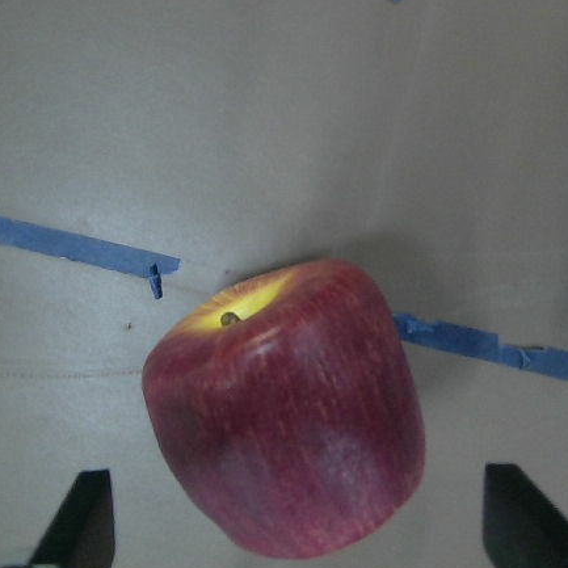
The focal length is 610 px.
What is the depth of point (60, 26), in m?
0.20
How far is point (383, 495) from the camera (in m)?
0.15
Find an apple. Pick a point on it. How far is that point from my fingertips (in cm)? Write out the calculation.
Where the fingertips would meet: pixel (294, 480), depth: about 16.0 cm
Apple: pixel (280, 391), depth: about 14.2 cm
Ahead = object depth - fingertip depth = 14.2 - 16.0 = -1.8 cm
Right of the fingertips: about -0.5 cm
Down from the fingertips: about -2.7 cm
Straight-line distance = sqrt(ahead^2 + right^2 + down^2) = sqrt((-1.8)^2 + (-0.5)^2 + (-2.7)^2) = 3.3 cm
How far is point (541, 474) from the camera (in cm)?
21.0
